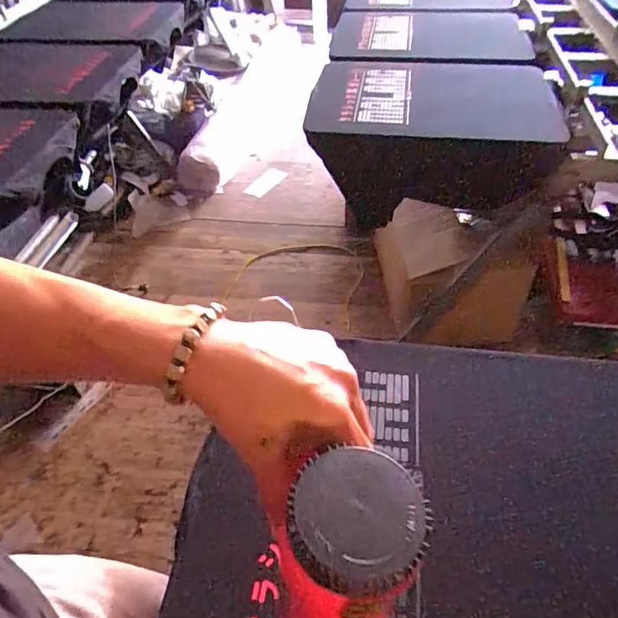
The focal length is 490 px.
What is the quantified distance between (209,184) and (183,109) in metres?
0.413

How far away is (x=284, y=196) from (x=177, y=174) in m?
0.505

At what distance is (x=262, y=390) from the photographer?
0.278 meters

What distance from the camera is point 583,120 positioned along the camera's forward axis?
1.113m

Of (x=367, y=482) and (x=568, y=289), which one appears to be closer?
(x=367, y=482)

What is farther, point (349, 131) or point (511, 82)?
point (511, 82)

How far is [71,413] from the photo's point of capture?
1516 millimetres

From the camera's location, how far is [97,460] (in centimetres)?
144.2

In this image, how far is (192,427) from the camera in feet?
5.040

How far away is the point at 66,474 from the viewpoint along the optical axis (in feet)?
4.584

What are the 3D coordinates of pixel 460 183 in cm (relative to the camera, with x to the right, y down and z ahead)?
(38.5, -31.7, 124.3)

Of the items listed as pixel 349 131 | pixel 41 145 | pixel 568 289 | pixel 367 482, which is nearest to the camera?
pixel 367 482

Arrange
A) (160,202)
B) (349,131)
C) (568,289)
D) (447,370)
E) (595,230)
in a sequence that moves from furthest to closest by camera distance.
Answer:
(160,202) > (595,230) > (568,289) > (349,131) > (447,370)

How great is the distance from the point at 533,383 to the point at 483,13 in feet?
4.595

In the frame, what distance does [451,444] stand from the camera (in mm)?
552

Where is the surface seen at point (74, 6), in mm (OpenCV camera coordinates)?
(-849, -1096, 1766)

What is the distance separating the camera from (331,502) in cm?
24.1

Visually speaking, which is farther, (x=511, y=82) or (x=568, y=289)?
(x=568, y=289)

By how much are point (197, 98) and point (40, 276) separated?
2.290 m

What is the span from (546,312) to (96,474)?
140.9cm

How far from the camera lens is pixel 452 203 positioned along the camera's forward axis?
1.306 meters

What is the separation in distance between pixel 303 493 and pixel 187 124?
2377 mm

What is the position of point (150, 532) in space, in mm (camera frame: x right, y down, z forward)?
(-414, 583, 1280)
